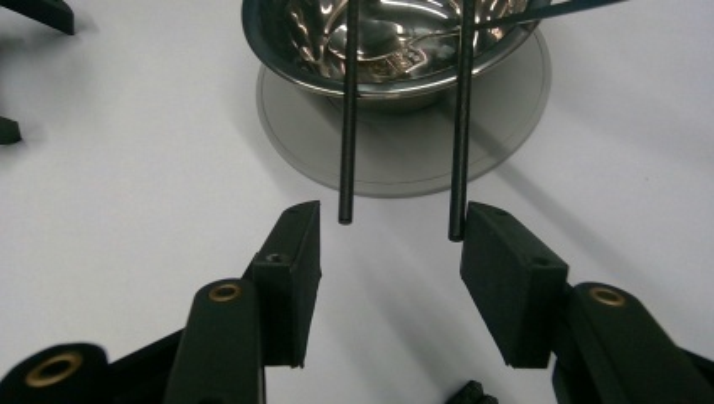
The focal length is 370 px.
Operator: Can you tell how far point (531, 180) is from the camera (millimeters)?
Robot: Maybe 167 millimeters.
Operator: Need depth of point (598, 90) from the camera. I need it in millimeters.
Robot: 183 millimeters from the camera.
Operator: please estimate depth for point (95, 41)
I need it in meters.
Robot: About 0.262 meters.
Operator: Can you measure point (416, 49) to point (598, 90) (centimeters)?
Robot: My estimate is 9.4 centimeters.
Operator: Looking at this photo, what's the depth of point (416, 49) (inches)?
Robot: I'd estimate 7.9 inches.
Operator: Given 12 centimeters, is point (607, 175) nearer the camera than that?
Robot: No
